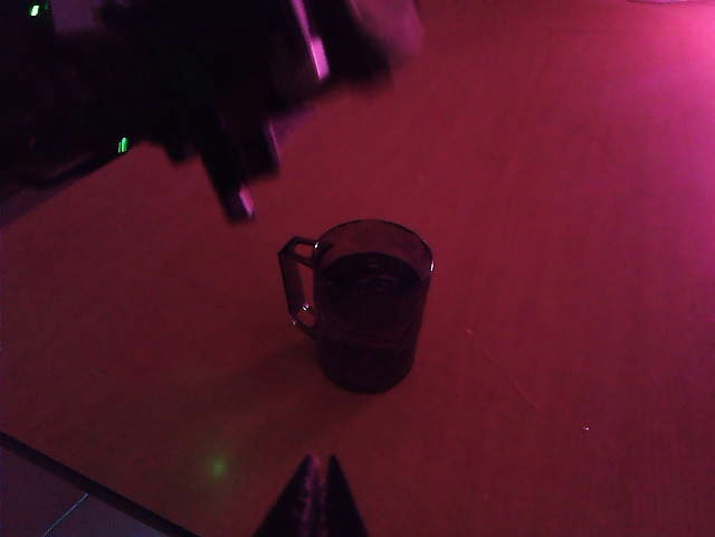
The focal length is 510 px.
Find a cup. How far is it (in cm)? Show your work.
Location: (373, 265)
Opposite edges: (349, 221), (380, 391)
Span in pixels = sqrt((380 - 349)^2 + (391 - 221)^2) = 173 px
Real span ≈ 12.1 cm
Distance = focal length * real span / span in pixels = 510 * 12.1 / 173 = 35.7 cm
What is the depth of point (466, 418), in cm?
34.9
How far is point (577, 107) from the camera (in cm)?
71.4
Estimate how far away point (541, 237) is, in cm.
49.8
